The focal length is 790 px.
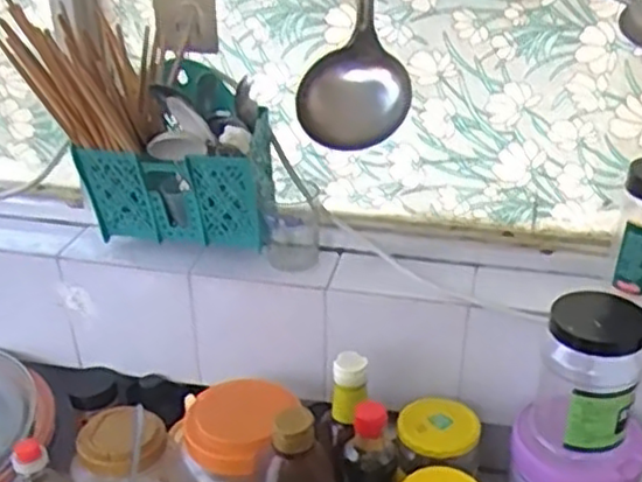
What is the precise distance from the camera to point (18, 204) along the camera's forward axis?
0.957 metres

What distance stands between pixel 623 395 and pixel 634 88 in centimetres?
30.0

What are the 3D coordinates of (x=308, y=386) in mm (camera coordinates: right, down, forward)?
(-13, 166, 890)

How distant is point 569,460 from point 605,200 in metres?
0.276

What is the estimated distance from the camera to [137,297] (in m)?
0.911

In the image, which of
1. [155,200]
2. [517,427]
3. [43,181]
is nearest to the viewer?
[517,427]

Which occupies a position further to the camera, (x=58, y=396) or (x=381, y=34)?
(x=58, y=396)

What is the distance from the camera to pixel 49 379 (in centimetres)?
94.2

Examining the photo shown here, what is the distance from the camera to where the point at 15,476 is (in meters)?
0.755

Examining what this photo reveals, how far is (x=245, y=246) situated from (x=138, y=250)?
0.118 meters

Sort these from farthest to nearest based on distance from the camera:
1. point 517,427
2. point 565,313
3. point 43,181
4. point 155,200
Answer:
point 43,181, point 155,200, point 517,427, point 565,313

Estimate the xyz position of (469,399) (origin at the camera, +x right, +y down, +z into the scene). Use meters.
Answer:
(0.160, 0.171, 0.831)

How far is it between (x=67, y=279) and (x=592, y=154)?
1.892 ft

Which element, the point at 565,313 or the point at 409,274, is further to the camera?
the point at 409,274

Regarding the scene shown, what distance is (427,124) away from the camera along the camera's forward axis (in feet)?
2.701

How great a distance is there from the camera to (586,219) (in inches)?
32.71

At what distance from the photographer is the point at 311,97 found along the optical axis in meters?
0.765

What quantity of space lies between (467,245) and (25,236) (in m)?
0.519

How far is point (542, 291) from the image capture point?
0.848 meters

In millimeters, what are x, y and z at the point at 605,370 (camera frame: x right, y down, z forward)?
(253, 115, 680)

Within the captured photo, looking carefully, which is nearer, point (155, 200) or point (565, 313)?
point (565, 313)

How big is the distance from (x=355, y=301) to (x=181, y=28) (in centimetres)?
32.4

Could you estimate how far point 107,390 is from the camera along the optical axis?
2.994ft
